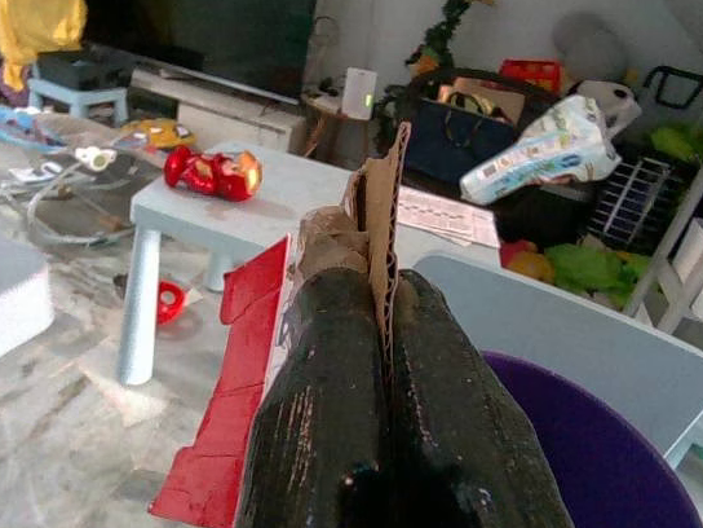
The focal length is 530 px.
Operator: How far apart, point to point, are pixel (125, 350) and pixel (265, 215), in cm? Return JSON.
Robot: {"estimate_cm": 42.5}
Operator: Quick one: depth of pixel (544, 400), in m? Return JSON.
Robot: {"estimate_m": 0.570}
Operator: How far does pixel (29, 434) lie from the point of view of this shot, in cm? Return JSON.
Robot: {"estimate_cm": 100.0}
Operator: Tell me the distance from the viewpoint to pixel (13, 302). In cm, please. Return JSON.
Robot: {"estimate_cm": 28.9}
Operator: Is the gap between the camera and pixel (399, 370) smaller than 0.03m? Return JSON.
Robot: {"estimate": false}
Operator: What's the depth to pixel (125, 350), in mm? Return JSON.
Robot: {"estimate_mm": 1099}
